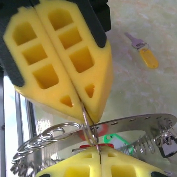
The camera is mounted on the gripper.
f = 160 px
| the yellow key at 146,57–the green tag at 111,139 distance | 17 cm |
| the yellow key at 146,57 depth estimate | 30 cm |
| camera distance point 124,16 minus point 146,170 | 31 cm |
| spatial distance point 60,62 to point 121,168 | 6 cm |
